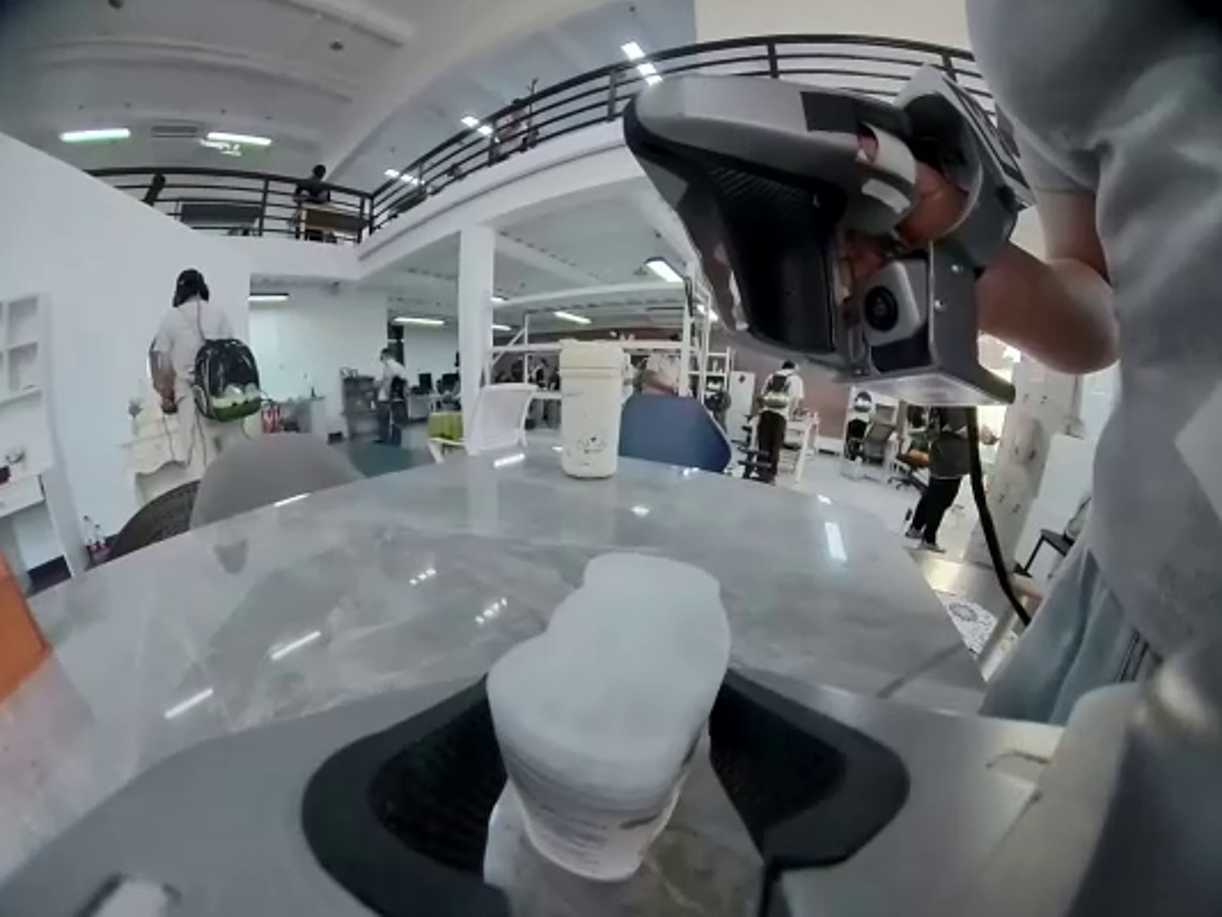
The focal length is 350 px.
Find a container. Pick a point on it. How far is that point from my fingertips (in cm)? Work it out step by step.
Where the fingertips would meet: at (627, 663), depth ≈ 11.0 cm
Container: at (590, 367), depth ≈ 42.8 cm
Forward = object depth - fingertip depth = 42.8 - 11.0 = 31.8 cm
Right of the fingertips ≈ -2.6 cm
Down from the fingertips ≈ -22.8 cm
Straight-line distance = √(forward² + right² + down²) = √(31.8² + (-2.6)² + (-22.8)²) = 39.2 cm
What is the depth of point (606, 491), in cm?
44.8
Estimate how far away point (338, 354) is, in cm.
441.6
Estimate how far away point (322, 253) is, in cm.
307.1
